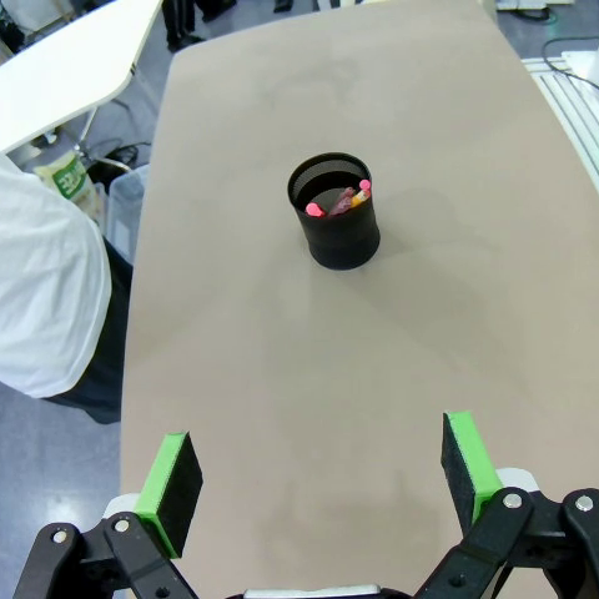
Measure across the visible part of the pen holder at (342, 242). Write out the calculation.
Physical span ≈ 12.4 cm
Opposite edges: (324, 154), (342, 268)
Span in pixels = √((342 - 324)² + (268 - 154)²) = 115 px
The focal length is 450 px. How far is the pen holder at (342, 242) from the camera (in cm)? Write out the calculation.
Depth = focal length · physical span / span in pixels = 450 · 12.4 / 115 = 48.5 cm
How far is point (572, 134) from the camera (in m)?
0.668
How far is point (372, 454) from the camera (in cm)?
41.1
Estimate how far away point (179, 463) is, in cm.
12.7
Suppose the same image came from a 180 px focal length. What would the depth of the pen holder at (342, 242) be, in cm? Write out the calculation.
Depth = focal length · physical span / span in pixels = 180 · 12.4 / 115 = 19.4 cm
